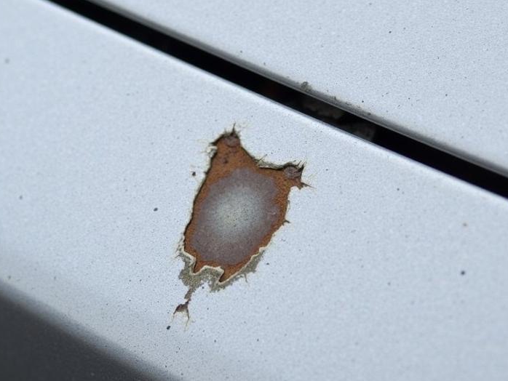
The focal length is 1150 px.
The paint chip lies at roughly 19.7 cm from the camera.
